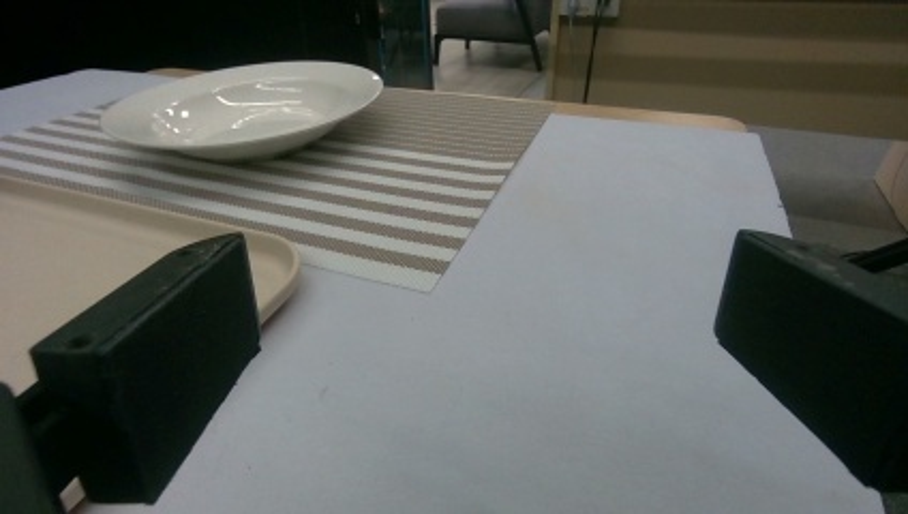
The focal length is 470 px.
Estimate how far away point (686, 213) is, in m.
0.273
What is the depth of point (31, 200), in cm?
30.3
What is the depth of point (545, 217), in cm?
27.6
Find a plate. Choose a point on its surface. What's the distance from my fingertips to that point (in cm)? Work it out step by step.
Where the fingertips would meet: at (490, 283), depth: about 11.2 cm
Plate: at (245, 112), depth: about 42.2 cm
Ahead = object depth - fingertip depth = 42.2 - 11.2 = 31.0 cm
Right of the fingertips: about -19.8 cm
Down from the fingertips: about -13.8 cm
Total distance = sqrt(ahead^2 + right^2 + down^2) = sqrt(31.0^2 + (-19.8)^2 + (-13.8)^2) = 39.3 cm
